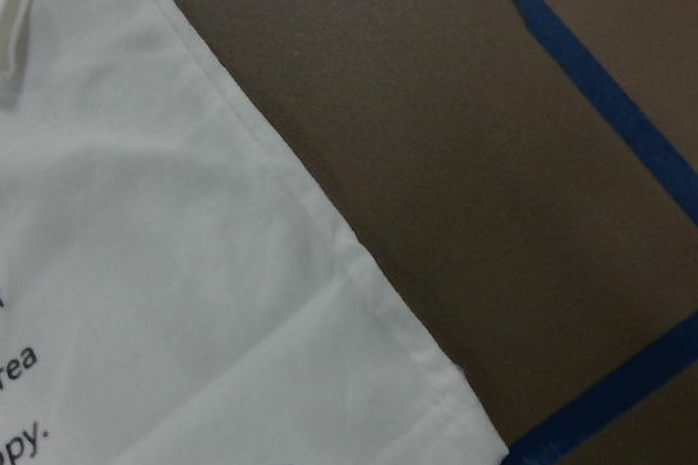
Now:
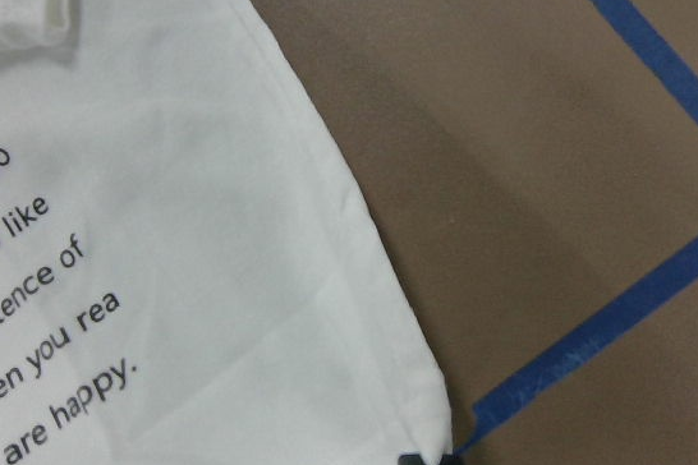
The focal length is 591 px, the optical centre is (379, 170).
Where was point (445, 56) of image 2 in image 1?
[400, 114]
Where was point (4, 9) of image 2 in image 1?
out of view
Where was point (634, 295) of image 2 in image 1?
[602, 392]
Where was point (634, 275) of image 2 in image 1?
[602, 368]
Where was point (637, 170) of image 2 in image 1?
[606, 247]
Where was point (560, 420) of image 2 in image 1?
out of view
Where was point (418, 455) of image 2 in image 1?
out of view
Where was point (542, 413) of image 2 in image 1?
out of view
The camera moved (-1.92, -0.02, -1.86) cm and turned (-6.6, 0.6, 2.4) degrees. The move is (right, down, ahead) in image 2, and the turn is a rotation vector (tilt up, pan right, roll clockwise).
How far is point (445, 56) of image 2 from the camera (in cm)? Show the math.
Match in image 1: (400, 114)
Lens distortion: small
With the camera's turn undone = (400, 114) rotated by (6.6, -0.6, -2.4) degrees = (390, 44)
Shift in x = 390 − 445 = -55 px
Pixels from centre = 390 − 379 = 11 px
Depth = (focal length × move right − pixels from centre × move ahead) ÷ shift = (591 × (-1.92) − 11 × (-1.86)) ÷ (-55) = (-1134.72 − (-20.46)) ÷ (-55) = -1114.26 ÷ (-55) = 20.3 cm
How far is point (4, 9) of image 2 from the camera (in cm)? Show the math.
Match in image 1: out of view, so can't triangulate
Depth ≈ 23.0 cm
